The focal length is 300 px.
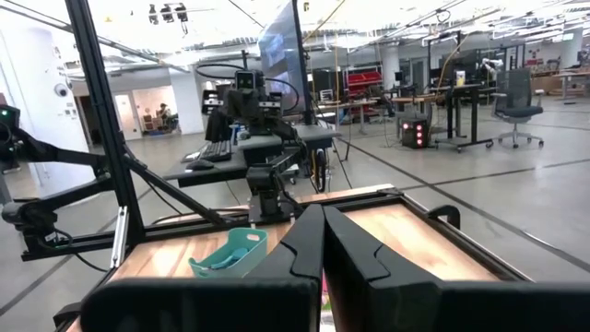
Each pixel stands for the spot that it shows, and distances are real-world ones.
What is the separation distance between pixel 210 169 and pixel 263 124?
572 mm

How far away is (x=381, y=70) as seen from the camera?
5.46m

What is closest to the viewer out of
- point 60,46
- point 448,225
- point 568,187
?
point 448,225

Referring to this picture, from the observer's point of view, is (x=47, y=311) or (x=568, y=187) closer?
(x=47, y=311)

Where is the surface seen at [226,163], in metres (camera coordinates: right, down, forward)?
(-0.305, -0.019, 1.328)

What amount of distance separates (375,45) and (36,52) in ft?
16.39

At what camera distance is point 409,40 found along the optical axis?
5406 millimetres

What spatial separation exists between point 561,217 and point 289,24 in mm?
2609

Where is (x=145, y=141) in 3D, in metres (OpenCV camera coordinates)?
(-2.603, -0.460, 5.184)

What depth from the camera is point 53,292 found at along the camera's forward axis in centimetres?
217.3

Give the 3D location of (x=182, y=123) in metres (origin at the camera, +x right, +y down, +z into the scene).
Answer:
(-1.998, -0.793, 5.285)

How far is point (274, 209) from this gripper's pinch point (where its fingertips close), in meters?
0.72

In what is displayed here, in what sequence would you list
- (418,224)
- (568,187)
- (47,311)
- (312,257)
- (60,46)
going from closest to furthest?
(312,257) → (418,224) → (47,311) → (568,187) → (60,46)

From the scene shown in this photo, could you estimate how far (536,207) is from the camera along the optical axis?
255.2cm

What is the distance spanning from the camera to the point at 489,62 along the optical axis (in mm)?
4787

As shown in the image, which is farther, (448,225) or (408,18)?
(408,18)

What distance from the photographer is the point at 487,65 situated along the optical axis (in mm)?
4709

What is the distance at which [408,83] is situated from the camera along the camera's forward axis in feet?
17.67

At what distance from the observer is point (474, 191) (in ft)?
9.95

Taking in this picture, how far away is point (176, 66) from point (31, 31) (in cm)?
196.4

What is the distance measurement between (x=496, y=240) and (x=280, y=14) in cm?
212.6

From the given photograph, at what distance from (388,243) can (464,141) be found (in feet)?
15.52

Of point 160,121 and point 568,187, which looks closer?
point 568,187

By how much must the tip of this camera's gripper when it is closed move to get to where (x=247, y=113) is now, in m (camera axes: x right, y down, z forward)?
(-0.112, -0.134, 0.529)

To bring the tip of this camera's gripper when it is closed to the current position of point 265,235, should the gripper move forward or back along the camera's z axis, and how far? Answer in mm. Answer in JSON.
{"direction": "forward", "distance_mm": 524}

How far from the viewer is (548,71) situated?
5.31m

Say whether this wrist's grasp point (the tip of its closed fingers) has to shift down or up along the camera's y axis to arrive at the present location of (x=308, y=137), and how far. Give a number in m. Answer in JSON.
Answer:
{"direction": "up", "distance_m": 0.156}
